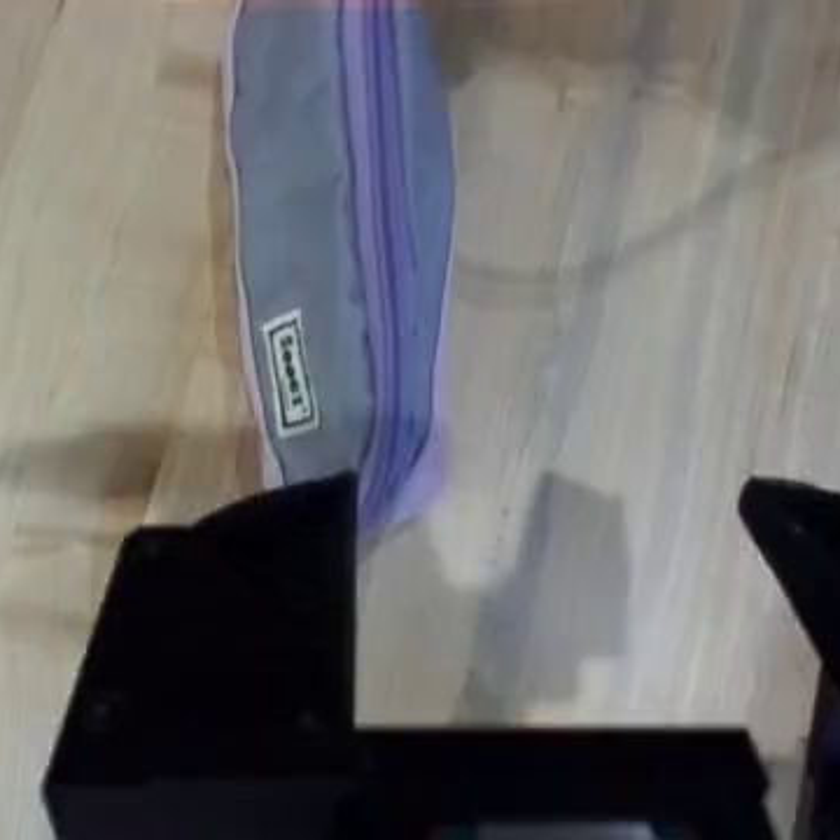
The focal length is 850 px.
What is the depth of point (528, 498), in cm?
35.2
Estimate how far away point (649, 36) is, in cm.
38.0
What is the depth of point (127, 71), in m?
0.347
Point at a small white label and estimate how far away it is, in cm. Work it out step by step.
Location: (297, 411)
Edge pixels: (282, 315), (299, 432)
Size in pixels = sqrt((299 - 282)^2 + (432 - 315)^2) = 118 px
Actual size ≈ 4.1 cm
Depth = focal length * actual size / size in pixels = 850 * 4.1 / 118 = 29.5 cm
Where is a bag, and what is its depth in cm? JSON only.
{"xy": [337, 106], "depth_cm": 26.7}
